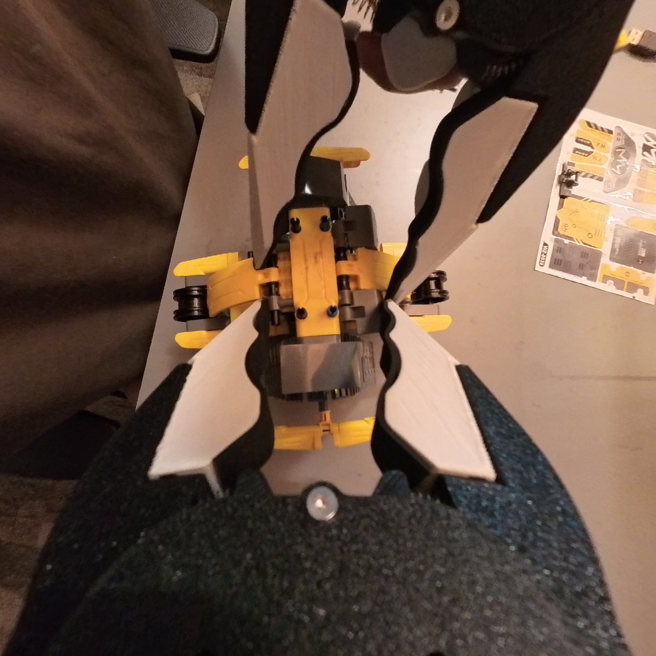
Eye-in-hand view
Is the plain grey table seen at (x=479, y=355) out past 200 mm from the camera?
Yes.

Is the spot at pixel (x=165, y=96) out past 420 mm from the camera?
No.

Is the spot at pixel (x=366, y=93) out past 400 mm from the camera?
No.

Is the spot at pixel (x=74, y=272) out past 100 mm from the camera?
Yes.

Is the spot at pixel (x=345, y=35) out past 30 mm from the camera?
Yes.

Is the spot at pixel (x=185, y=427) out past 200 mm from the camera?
No.

